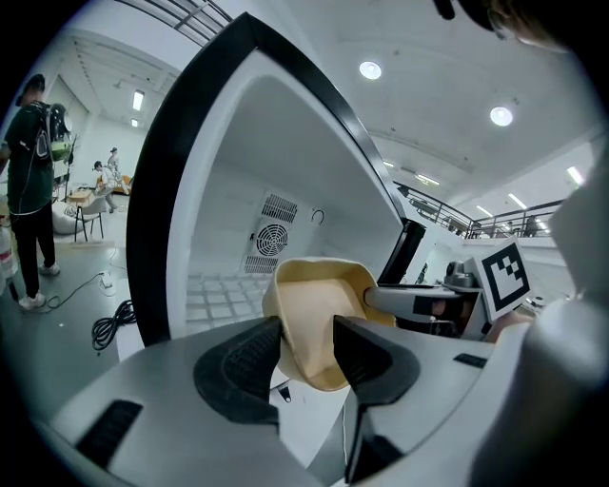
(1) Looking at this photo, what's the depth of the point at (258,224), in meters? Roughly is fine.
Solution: 0.30 metres
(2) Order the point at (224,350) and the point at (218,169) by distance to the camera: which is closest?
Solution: the point at (224,350)
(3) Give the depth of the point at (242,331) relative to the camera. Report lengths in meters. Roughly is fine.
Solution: 0.07 metres
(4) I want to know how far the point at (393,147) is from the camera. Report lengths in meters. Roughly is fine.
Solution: 4.11 metres
